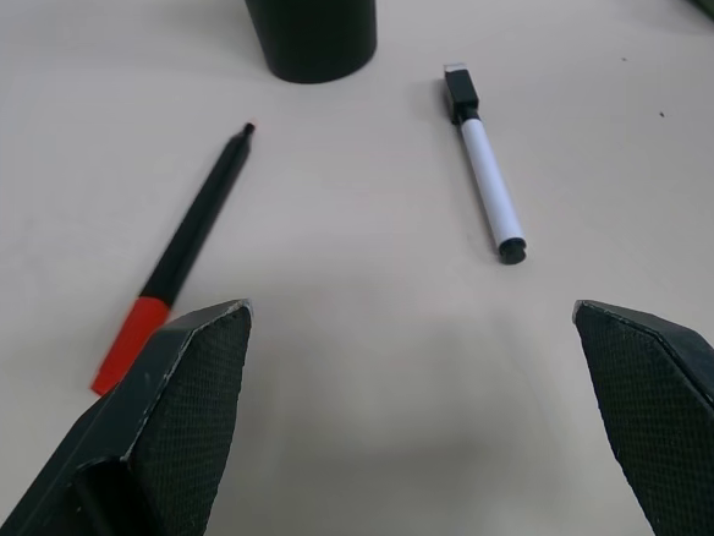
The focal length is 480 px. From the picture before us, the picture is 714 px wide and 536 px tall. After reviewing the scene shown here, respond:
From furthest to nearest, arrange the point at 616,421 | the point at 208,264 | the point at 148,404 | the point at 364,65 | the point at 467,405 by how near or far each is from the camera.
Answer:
the point at 364,65 > the point at 208,264 > the point at 467,405 > the point at 616,421 > the point at 148,404

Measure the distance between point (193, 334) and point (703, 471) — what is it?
0.074m

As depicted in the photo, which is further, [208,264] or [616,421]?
[208,264]

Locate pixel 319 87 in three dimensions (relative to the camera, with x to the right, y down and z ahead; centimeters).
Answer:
(-1.8, -9.0, 24.2)

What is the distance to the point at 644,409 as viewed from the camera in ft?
0.247

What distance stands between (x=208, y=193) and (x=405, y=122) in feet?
0.297

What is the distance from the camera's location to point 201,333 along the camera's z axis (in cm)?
7.8

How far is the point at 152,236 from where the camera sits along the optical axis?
0.195m

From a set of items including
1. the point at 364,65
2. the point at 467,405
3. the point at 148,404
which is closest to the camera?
the point at 148,404

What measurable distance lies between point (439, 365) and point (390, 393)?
17 millimetres

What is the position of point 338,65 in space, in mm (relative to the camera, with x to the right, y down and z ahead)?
(-9, -99, 236)

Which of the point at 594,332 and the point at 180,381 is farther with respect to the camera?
the point at 594,332

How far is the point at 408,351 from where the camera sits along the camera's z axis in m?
0.147

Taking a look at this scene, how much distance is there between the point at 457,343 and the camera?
0.147 metres

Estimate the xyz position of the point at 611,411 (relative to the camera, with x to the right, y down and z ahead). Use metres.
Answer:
(0.047, 0.027, 0.087)

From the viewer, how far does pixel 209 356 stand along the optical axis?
0.264ft

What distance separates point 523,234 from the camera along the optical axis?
17.2 cm

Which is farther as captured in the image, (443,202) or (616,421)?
(443,202)

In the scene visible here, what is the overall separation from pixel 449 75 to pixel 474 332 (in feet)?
0.388

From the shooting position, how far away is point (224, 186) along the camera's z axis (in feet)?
0.641

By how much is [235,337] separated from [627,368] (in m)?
0.072

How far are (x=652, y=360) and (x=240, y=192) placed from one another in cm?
16.7

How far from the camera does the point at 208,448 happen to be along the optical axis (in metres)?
0.078
